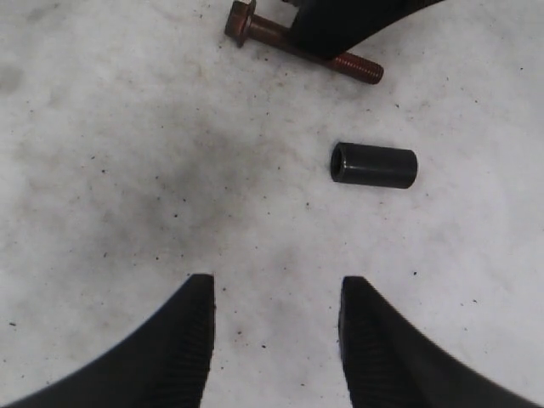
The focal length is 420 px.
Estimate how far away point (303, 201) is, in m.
0.18
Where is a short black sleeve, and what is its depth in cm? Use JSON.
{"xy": [374, 166], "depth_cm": 17.7}
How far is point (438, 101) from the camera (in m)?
0.20
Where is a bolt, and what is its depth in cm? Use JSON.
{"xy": [256, 28], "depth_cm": 17.8}
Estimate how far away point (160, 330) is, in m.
0.09
